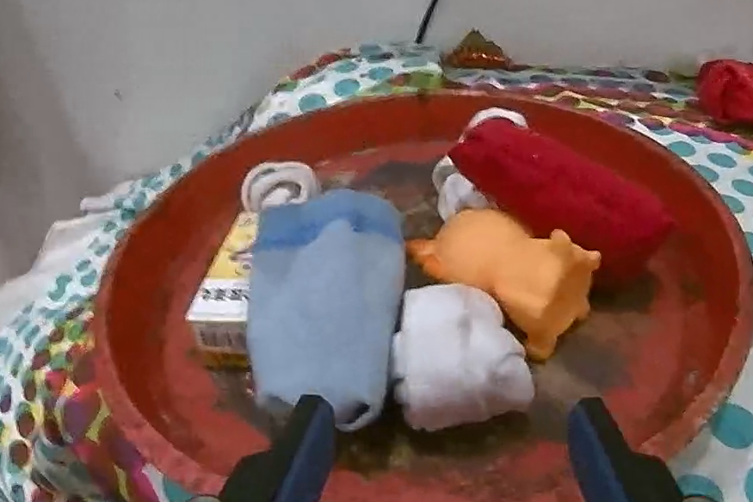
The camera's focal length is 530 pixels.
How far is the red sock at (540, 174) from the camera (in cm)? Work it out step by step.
Real span ≈ 9.8 cm
Endpoints: (477, 126), (649, 256)
Span in the image = √((649 − 477)² + (256 − 126)²) = 216 px
Depth = focal length × real span / span in the image = 530 × 9.8 / 216 = 24.0 cm
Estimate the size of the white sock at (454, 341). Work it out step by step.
Real span ≈ 5.1 cm
Endpoints: (443, 285), (471, 422)
Span in the image = √((471 − 443)² + (422 − 285)²) = 140 px
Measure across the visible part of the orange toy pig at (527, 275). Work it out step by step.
Real span ≈ 7.3 cm
Endpoints: (454, 216), (581, 319)
Span in the image = √((581 − 454)² + (319 − 216)²) = 164 px
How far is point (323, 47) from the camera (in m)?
0.560
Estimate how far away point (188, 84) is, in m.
0.602
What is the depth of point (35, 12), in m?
0.537
